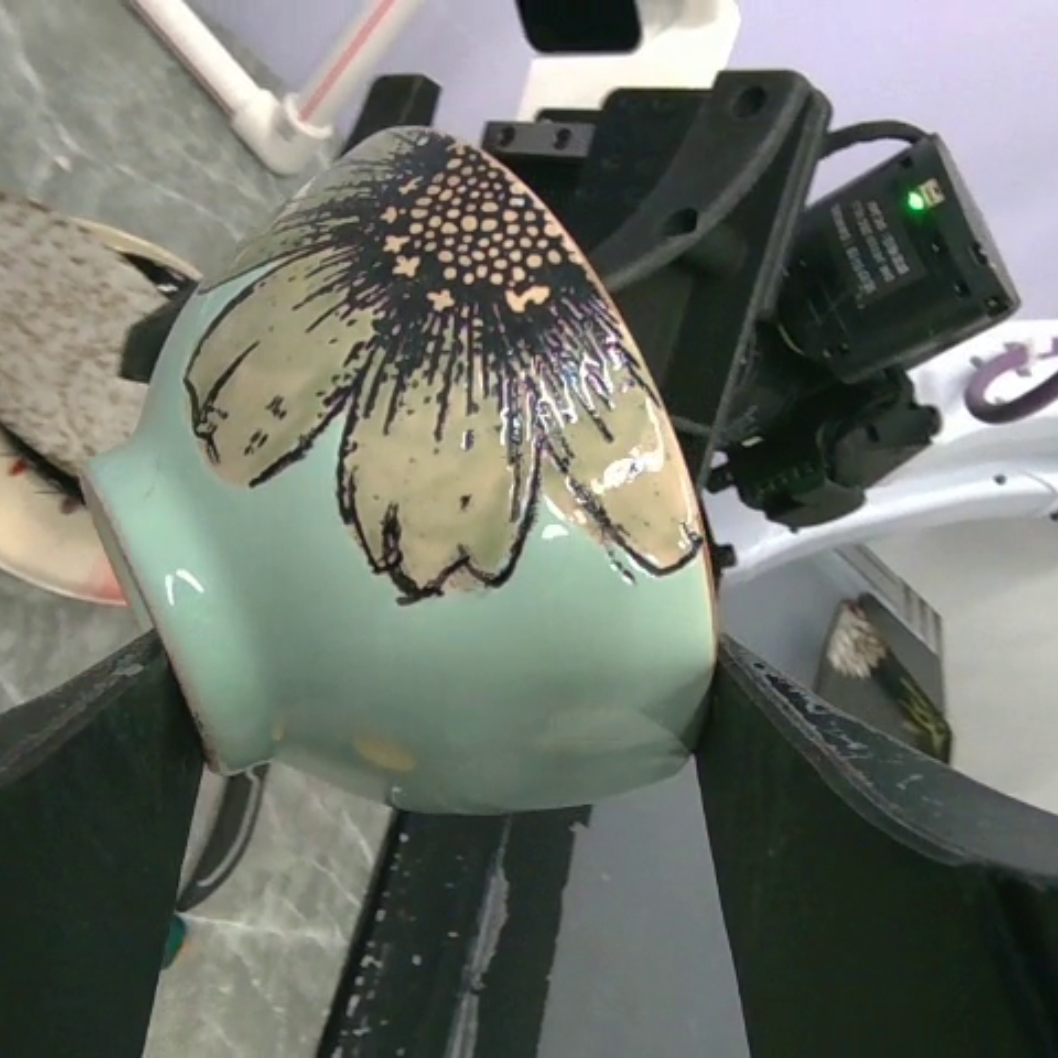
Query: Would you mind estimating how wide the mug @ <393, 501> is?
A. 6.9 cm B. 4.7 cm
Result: A
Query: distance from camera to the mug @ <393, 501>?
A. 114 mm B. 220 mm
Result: A
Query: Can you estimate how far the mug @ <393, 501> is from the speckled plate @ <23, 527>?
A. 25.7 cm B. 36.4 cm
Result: B
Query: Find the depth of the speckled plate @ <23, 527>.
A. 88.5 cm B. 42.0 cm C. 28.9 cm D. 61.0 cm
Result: B
